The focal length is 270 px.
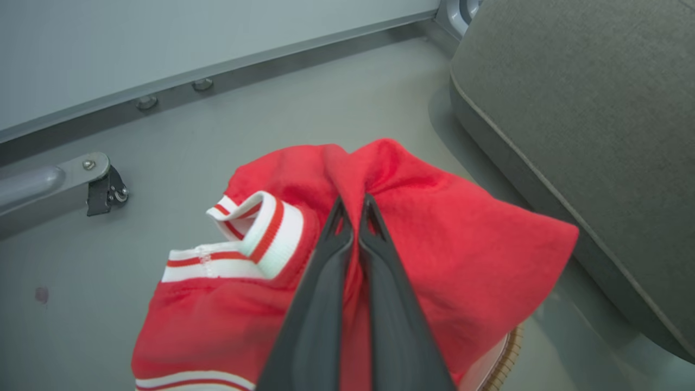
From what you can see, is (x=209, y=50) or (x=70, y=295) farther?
(x=209, y=50)

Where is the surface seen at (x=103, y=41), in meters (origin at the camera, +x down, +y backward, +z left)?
(-0.195, -0.337, 0.329)

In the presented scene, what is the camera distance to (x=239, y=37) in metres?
0.432

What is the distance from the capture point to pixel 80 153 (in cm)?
42.9

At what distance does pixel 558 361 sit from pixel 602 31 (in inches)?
16.61

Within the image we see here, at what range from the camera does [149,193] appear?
1.348 feet

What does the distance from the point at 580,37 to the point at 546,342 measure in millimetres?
399

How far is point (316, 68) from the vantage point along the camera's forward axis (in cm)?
58.0

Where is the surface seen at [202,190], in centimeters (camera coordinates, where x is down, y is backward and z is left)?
(0.7, -42.2, 23.4)

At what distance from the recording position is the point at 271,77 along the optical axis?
1.814 ft

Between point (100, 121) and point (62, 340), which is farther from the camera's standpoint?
point (100, 121)

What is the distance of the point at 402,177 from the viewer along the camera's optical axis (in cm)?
11.8

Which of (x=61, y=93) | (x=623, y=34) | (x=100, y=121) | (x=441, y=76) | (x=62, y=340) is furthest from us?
(x=441, y=76)

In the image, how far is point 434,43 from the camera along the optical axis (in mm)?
670

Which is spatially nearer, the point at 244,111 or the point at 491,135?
the point at 491,135

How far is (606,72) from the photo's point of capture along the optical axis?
0.845 ft

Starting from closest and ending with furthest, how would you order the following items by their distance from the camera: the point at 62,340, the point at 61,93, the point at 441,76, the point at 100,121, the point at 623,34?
the point at 623,34 → the point at 62,340 → the point at 61,93 → the point at 100,121 → the point at 441,76

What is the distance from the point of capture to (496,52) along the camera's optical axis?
351 millimetres

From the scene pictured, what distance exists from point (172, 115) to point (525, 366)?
69.9 centimetres

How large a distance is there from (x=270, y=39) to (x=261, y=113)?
0.131 meters

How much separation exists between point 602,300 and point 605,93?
13.46 inches

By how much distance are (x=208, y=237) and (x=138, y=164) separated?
185mm

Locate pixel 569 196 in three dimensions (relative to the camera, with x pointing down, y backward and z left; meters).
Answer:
(0.013, -0.338, -0.289)
